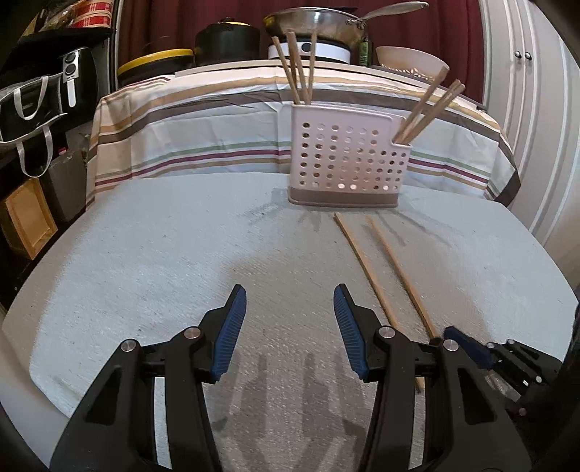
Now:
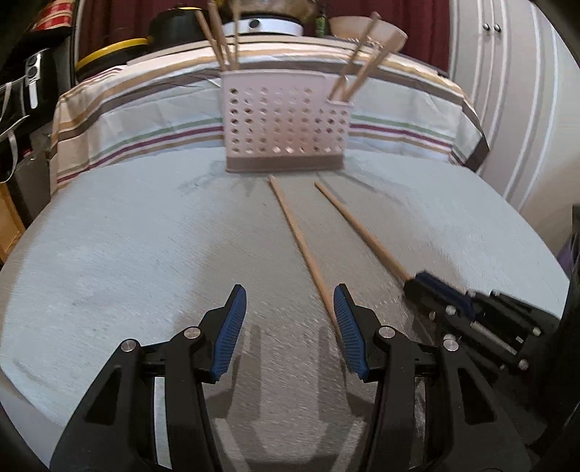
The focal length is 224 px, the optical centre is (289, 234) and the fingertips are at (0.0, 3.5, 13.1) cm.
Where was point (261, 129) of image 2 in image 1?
[329, 165]
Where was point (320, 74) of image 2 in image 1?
[385, 115]
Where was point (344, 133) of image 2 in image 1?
[402, 174]
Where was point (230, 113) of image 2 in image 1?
[301, 147]
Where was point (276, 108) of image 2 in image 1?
[344, 146]
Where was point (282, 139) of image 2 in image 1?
[347, 177]
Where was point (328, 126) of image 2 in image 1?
[389, 167]
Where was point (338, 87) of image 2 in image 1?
[402, 130]
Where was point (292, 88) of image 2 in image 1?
[361, 128]
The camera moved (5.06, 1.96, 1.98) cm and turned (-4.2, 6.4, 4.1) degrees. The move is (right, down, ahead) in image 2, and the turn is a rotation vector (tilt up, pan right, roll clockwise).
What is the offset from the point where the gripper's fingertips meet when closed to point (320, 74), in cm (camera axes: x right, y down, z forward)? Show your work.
In image 1: (385, 115)
Lens distortion: too large to triangulate
Estimated depth ≈ 22.7 cm
Right of the camera ≈ 3.8 cm
Down from the camera ≈ -20.1 cm
From the fingertips = (right, down, depth) - fingertips = (3.8, -20.1, 22.7) - (0.0, 3.5, 13.1) = (3.8, -23.6, 9.6) cm
Between the fingers? no
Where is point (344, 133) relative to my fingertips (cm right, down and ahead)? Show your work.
In image 1: (402, 174)
Lens distortion: too large to triangulate
Estimated depth ≈ 29.6 cm
Right of the camera ≈ 8.0 cm
Down from the camera ≈ -14.6 cm
From the fingertips = (right, down, depth) - fingertips = (8.0, -14.6, 29.6) - (0.0, 3.5, 13.1) = (8.0, -18.1, 16.5) cm
Between the fingers? no
